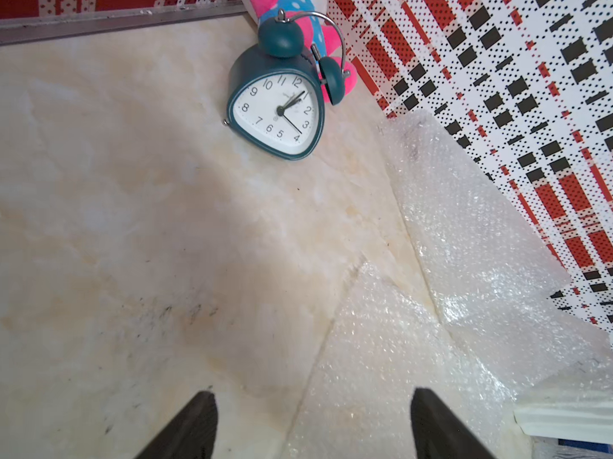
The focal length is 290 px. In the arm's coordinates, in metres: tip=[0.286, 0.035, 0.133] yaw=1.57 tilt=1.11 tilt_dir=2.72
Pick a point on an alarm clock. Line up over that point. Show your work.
Alarm clock: pixel (281, 74)
Going straight down, the gripper lands at: (187, 404)
Gap right in the image ≈ 0.002 m
Gap up in the image ≈ 0.211 m
Image right, in the arm's axes = (cos(yaw), sin(yaw)) = (cos(1.57), sin(1.57)) = (0.001, 1.000)
Image up, in the arm's axes = (-sin(yaw), cos(yaw)) = (-1.000, 0.001)
Move = gap right × image right + gap up × image up = 0.002 × (0.001, 1.000) + 0.211 × (-1.000, 0.001) = (-0.211, 0.002) m
New position = tip + move = (0.286, 0.035) + (-0.211, 0.002) = (0.075, 0.037) m
Distance to move = √((-0.211)² + 0.002²) = 0.211 m
Already lined up (within 0.02 m)? 0.211 ≥ 0.02, so no
